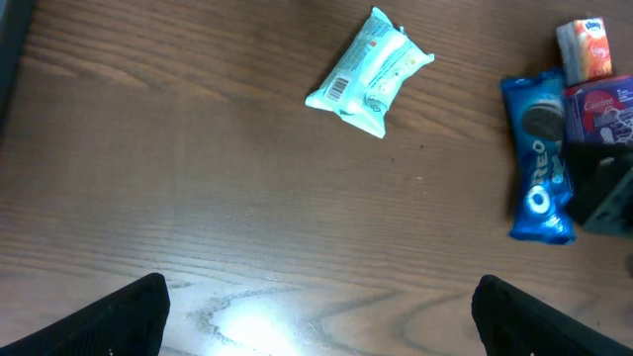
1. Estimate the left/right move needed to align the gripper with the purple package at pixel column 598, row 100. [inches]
Roughly 12.0 in right.
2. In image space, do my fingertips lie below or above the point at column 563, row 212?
In the image, the fingertips are below the point at column 563, row 212.
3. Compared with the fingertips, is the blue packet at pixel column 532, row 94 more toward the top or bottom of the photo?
The blue packet at pixel column 532, row 94 is nearer the top of the photo than the fingertips.
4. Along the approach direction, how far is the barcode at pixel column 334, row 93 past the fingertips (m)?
0.244 m.
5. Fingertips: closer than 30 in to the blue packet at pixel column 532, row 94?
Yes
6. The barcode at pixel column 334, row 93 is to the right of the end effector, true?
Yes
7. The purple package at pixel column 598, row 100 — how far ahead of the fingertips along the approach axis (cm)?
Roughly 27.8 cm.
